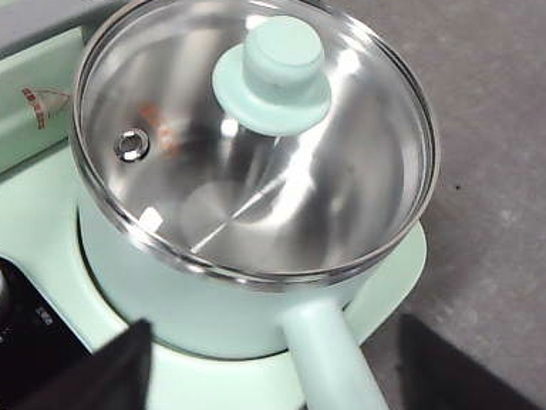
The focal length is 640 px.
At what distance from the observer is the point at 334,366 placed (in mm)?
248

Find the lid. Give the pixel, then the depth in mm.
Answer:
(250, 123), 248 mm

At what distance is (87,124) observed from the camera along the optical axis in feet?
0.88

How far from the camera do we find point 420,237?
0.36 metres

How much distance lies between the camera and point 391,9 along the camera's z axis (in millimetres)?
558

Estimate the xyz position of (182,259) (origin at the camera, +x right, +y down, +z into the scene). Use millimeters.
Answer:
(-33, 20, 234)

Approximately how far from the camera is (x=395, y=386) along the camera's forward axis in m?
0.38

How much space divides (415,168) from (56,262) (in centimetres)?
17.6

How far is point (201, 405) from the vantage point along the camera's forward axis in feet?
0.96

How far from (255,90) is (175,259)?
0.07 m

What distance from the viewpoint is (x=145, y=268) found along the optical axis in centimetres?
24.7

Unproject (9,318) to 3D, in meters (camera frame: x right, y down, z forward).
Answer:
(-0.118, 0.050, 0.289)

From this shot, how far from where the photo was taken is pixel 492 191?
1.542 feet

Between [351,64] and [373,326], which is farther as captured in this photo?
[373,326]

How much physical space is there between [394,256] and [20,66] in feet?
0.71

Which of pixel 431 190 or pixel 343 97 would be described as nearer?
pixel 431 190

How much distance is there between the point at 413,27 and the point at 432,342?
485 mm

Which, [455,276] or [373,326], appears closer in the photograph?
[373,326]
